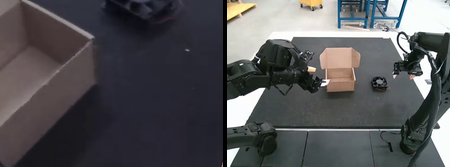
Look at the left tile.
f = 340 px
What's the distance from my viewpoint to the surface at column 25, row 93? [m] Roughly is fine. Its depth is about 0.44 meters.
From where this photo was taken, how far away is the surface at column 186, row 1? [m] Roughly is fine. About 0.57 meters.
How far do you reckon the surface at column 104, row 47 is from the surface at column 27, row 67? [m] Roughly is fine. roughly 0.12 meters
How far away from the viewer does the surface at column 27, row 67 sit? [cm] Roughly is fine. Its depth is about 46 centimeters.
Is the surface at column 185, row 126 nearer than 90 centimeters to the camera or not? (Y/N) Y
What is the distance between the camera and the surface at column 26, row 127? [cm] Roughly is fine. It's 36 centimeters away.
